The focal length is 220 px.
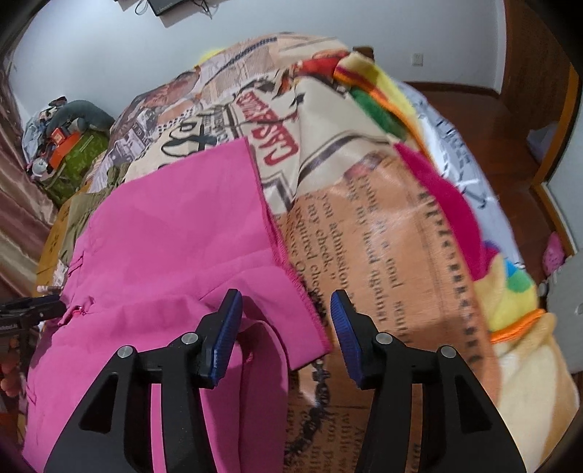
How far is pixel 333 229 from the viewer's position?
0.523ft

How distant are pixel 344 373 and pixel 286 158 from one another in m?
0.187

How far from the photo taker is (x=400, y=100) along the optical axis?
0.218m

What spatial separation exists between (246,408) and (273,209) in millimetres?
158

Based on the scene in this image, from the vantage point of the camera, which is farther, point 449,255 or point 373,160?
point 373,160

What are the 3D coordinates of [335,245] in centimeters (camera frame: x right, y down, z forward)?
(3.6, 0.3, 15.7)

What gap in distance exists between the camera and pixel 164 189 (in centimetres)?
21.0

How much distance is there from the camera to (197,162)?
215mm

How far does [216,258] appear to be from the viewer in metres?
0.184

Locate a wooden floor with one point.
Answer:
(510, 120)

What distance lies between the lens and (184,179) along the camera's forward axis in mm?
211

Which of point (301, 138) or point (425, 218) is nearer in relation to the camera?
point (425, 218)

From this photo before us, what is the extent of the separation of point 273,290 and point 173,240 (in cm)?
13.0

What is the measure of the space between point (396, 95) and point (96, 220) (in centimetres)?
43.1

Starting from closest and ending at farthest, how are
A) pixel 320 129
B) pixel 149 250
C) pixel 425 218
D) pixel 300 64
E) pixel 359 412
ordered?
1. pixel 359 412
2. pixel 425 218
3. pixel 320 129
4. pixel 149 250
5. pixel 300 64

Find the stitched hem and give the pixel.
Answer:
(302, 295)

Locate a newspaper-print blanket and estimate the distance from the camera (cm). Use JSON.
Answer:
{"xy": [383, 255], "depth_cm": 13.5}

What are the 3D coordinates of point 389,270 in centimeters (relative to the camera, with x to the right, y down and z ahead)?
(6.5, 1.8, 12.9)

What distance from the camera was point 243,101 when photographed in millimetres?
336

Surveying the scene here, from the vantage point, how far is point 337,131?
164 mm
